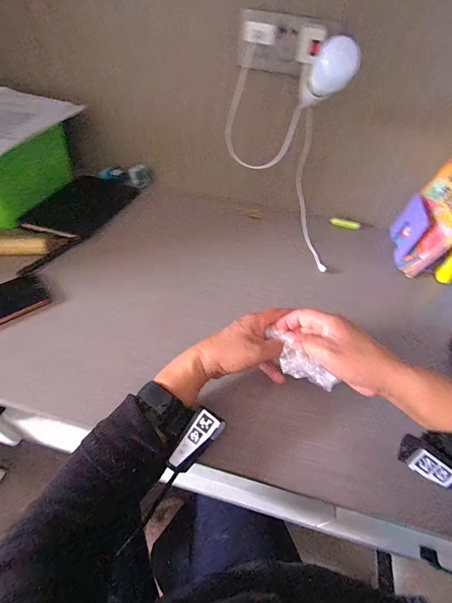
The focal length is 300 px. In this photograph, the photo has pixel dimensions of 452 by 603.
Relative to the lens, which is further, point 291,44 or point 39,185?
point 39,185

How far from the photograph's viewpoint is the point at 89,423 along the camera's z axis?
0.370m

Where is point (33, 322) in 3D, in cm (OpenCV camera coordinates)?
(-29.6, 3.2, 46.8)

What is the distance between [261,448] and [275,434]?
0.025 meters

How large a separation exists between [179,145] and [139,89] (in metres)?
0.132

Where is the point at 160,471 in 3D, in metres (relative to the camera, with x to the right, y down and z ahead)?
(-0.065, 0.169, 0.303)

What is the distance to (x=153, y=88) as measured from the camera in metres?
0.651

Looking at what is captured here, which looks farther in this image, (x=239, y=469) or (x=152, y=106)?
(x=152, y=106)

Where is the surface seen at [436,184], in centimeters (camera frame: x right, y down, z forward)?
(40.5, -22.4, 58.5)

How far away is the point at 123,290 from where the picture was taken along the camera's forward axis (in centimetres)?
52.7

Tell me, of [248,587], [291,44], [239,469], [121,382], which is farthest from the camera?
[291,44]

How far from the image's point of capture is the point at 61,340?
1.490ft

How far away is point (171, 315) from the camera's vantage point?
50.5 cm

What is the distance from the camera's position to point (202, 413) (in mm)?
331

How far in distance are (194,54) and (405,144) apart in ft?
1.516

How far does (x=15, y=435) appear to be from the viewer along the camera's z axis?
0.503m

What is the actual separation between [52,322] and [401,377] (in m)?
0.472

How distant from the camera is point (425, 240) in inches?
22.44

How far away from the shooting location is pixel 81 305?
493 millimetres

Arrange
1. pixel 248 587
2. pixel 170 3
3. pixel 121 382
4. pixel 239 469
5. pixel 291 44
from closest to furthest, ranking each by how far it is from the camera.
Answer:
pixel 248 587 < pixel 239 469 < pixel 121 382 < pixel 291 44 < pixel 170 3

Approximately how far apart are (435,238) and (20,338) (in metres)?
0.712

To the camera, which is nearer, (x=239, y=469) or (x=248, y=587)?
(x=248, y=587)

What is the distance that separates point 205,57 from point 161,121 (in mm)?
153
